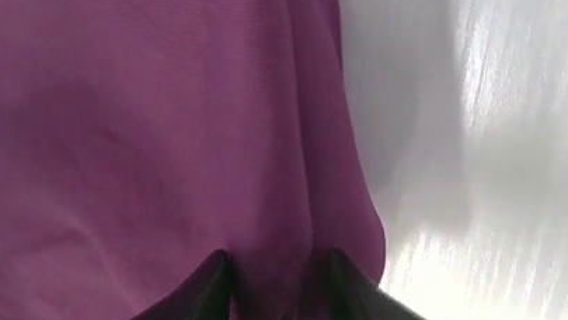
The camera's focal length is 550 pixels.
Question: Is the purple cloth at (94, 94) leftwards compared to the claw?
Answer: yes

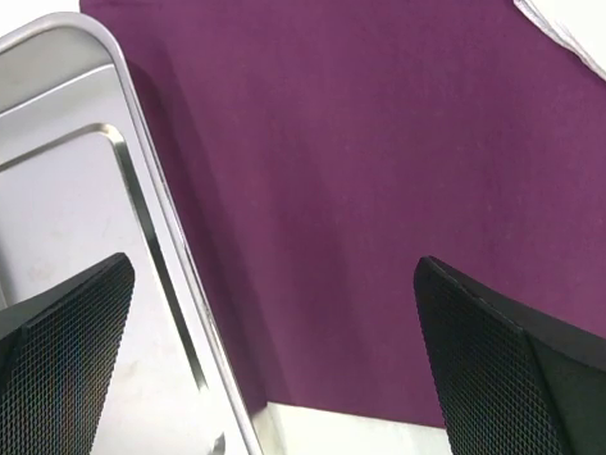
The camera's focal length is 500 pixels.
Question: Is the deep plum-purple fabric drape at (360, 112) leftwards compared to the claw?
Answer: no

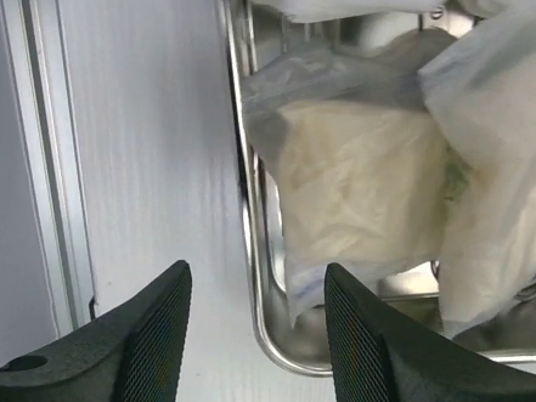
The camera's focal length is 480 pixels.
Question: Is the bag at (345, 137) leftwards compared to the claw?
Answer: no

